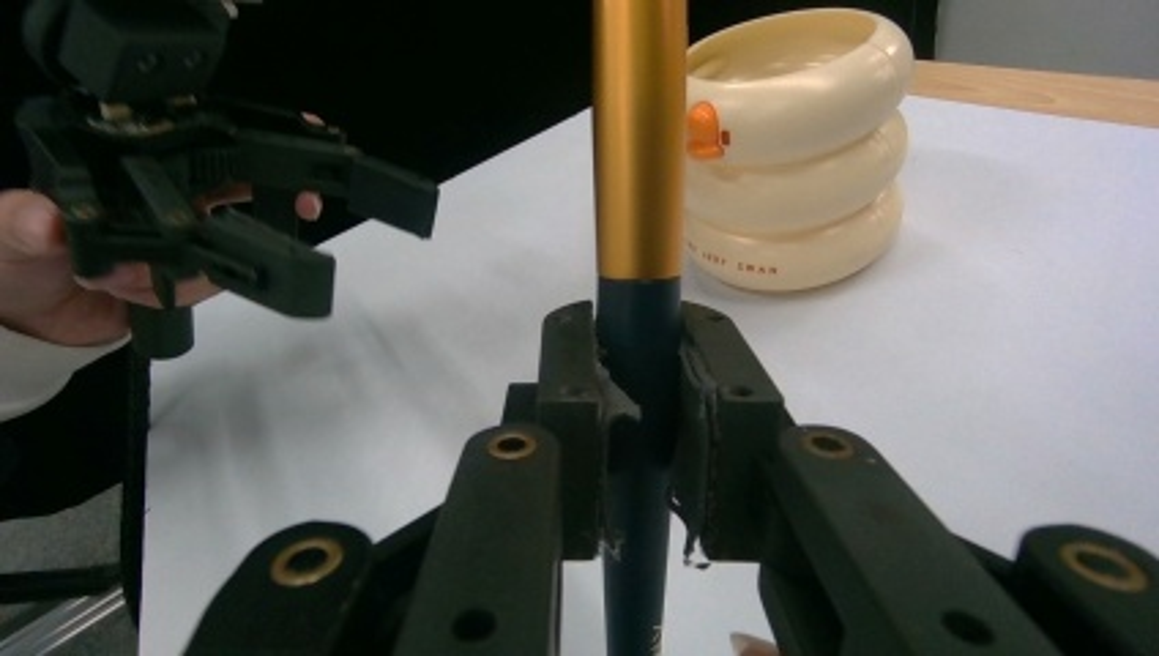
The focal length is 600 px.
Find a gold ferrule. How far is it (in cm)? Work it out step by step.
Position in the image: (638, 176)
Endpoints: (594, 139), (682, 139)
Apparent size = 682 - 594 = 88 px
Real size ≈ 1.0 cm
Depth = focal length × real size / apparent size = 600 × 1.0 / 88 = 6.8 cm
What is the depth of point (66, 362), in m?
0.273
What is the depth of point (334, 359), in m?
0.335
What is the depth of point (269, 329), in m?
0.376
